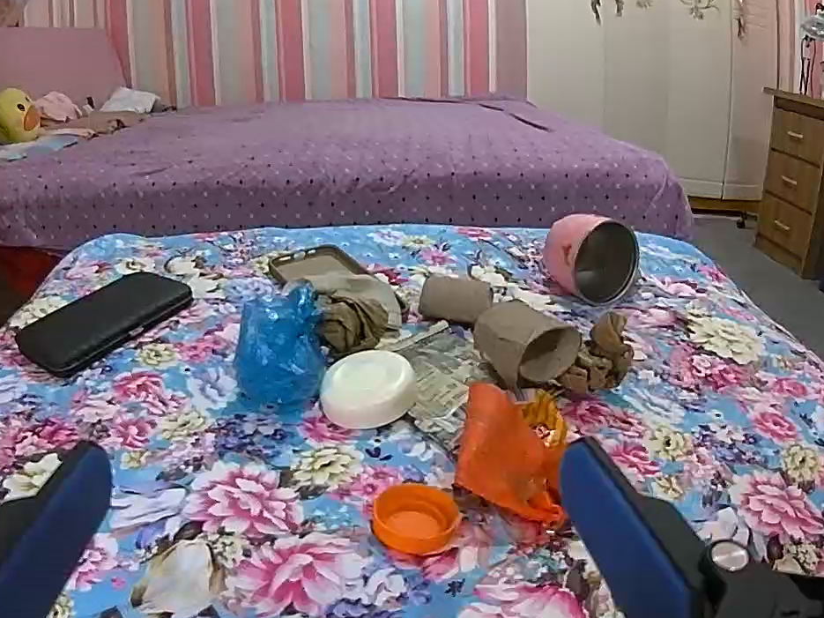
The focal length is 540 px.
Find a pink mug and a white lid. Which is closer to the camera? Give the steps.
Pink mug: pixel (578, 246), depth ~ 42.1 cm
White lid: pixel (367, 389), depth ~ 32.1 cm
Compare the depths: 32.1 < 42.1
Closer: white lid
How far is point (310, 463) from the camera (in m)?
0.288
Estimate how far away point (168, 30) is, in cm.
284.4
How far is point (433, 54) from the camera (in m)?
2.829
